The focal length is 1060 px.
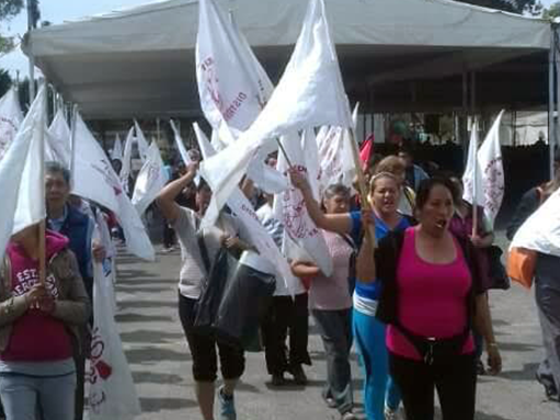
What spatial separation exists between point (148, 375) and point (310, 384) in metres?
1.37

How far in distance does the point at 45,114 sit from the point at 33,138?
28 centimetres

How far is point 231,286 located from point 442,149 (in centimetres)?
2220

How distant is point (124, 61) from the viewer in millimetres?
19582

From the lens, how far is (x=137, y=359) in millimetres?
9369

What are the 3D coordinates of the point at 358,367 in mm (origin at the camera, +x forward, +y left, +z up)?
(8862, -657, -1315)

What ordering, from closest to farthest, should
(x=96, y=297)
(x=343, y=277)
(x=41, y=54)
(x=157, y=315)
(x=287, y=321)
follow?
(x=96, y=297)
(x=343, y=277)
(x=287, y=321)
(x=157, y=315)
(x=41, y=54)

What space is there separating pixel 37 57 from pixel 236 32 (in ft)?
31.4

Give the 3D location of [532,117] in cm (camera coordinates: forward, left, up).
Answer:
(5403, -1279, 467)

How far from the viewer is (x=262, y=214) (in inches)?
338

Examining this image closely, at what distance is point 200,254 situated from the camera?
647 cm

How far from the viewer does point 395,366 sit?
201 inches

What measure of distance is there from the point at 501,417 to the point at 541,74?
22.5 m

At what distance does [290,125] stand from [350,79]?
74.8 feet

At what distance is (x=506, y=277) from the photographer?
333 inches

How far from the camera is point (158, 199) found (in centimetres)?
640

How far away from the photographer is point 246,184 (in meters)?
7.18

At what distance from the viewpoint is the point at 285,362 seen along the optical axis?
834cm

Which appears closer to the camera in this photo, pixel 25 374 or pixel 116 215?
pixel 25 374

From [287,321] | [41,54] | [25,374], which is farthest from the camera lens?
[41,54]

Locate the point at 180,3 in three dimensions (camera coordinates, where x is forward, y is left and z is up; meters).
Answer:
(15.48, 1.45, 3.00)

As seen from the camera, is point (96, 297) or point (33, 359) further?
point (96, 297)

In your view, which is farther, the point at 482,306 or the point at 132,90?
the point at 132,90
